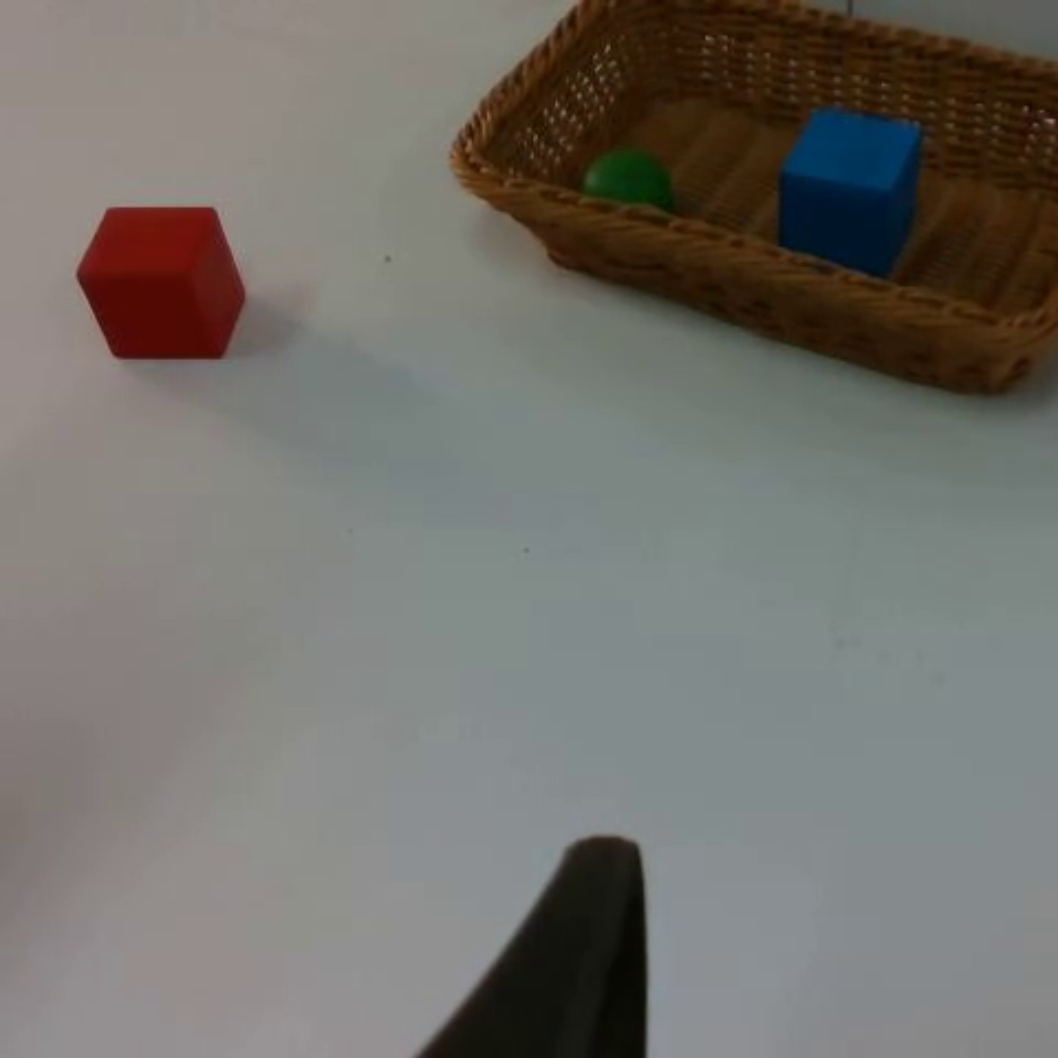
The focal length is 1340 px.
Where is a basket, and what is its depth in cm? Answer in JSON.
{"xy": [1045, 153], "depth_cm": 63.7}
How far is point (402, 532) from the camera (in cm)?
53.2
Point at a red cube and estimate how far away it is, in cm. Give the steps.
Pixel: (159, 276)
Edge pixels: (80, 283), (241, 283)
Apparent size = 241 - 80 = 161 px
Real size ≈ 6.8 cm
Distance from the camera = focal length · real size / apparent size = 1340 · 6.8 / 161 = 56.6 cm
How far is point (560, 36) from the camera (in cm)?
65.9
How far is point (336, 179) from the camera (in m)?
0.694
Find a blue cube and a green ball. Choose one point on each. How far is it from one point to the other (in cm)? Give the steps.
Blue cube: pixel (849, 175), depth ≈ 56.8 cm
Green ball: pixel (629, 177), depth ≈ 59.8 cm
Difference in the image plane ≈ 9.5 cm
Depth difference = 59.8 - 56.8 = 3.0 cm
Straight-line distance = √(difference in the image plane² + depth difference²) = √(9.5² + 3.0²) = 10.0 cm
